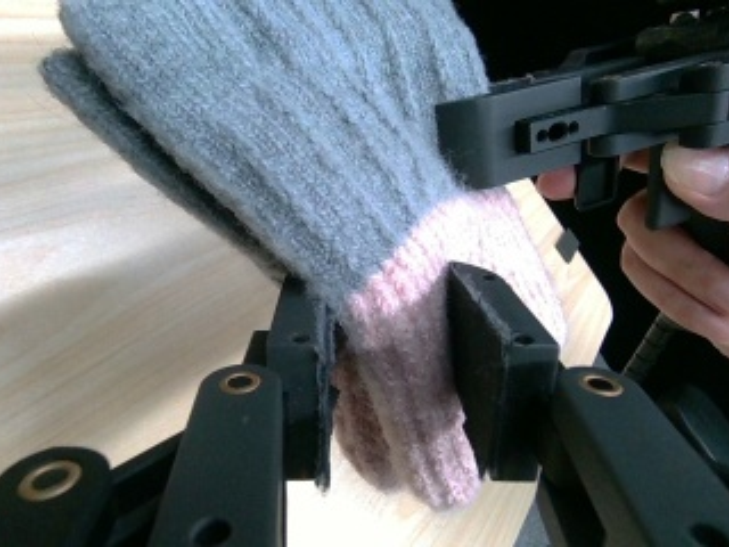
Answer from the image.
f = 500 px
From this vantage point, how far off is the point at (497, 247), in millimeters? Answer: 136 millimetres
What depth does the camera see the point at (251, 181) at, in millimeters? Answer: 78 millimetres
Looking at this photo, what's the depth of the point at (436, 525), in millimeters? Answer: 254 millimetres
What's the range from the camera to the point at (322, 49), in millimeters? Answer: 119 millimetres
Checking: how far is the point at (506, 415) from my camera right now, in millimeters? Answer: 71 millimetres
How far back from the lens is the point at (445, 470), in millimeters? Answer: 92 millimetres
